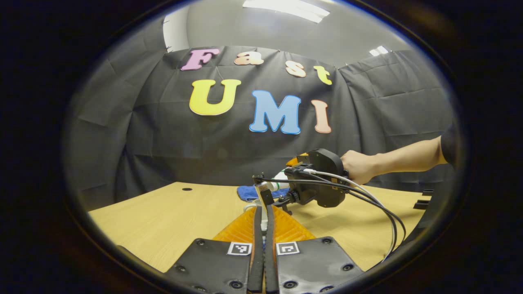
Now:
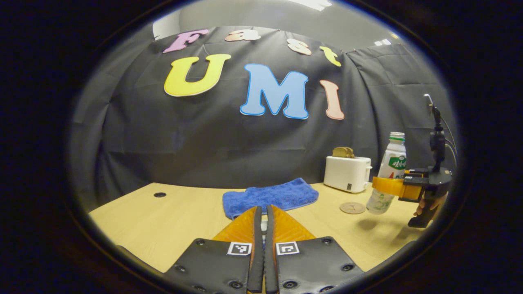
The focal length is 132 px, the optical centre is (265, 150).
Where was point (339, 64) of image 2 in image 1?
[330, 82]
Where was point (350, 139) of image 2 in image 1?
[336, 148]
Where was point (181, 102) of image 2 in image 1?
[204, 119]
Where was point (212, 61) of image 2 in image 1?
[226, 86]
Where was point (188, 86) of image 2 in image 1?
[210, 107]
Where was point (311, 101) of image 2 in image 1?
[303, 119]
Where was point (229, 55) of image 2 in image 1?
[240, 81]
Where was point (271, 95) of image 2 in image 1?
[272, 116]
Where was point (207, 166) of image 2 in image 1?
[224, 168]
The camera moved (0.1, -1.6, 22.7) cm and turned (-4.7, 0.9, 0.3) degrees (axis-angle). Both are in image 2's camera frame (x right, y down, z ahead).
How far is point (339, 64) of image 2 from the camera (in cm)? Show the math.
Same point in image 1: (330, 82)
Lens distortion: too large to triangulate
Estimated depth ≈ 70.9 cm
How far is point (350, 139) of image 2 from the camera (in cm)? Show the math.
Same point in image 1: (336, 148)
Lens distortion: too large to triangulate
Estimated depth ≈ 74.0 cm
